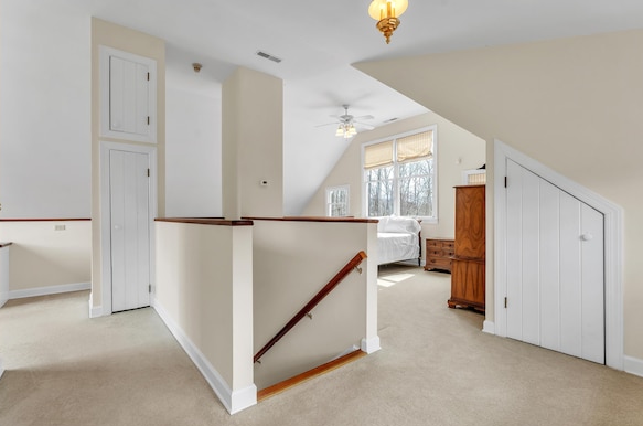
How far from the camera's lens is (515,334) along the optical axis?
2.68 meters

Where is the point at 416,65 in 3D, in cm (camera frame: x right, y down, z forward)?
(95, -150, 303)

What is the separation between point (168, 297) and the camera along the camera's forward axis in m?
2.90

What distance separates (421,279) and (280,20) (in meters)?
4.40

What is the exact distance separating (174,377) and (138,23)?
3.58 metres

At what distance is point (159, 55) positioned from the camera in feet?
11.3

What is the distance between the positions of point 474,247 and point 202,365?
3014 millimetres

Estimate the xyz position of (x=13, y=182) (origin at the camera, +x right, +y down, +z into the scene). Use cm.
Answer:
(-416, -41, 375)

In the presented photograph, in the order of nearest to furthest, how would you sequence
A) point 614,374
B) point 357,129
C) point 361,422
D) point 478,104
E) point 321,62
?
1. point 361,422
2. point 614,374
3. point 478,104
4. point 321,62
5. point 357,129

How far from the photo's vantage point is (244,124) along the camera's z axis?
14.0 ft

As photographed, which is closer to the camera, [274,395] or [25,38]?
[274,395]

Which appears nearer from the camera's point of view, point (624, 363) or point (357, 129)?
point (624, 363)

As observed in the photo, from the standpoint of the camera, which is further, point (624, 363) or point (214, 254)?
point (624, 363)

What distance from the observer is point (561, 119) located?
241 centimetres

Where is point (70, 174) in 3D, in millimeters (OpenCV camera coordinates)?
(-3630, -547, 4041)

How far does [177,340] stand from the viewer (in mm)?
2529

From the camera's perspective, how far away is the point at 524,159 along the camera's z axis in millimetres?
2587

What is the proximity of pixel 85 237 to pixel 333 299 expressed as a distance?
3925 millimetres

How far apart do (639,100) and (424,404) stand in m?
2.50

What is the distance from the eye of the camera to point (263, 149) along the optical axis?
4458 mm

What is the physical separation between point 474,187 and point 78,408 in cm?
386

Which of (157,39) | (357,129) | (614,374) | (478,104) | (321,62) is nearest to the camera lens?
(614,374)

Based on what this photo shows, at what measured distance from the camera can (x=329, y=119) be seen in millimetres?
6472
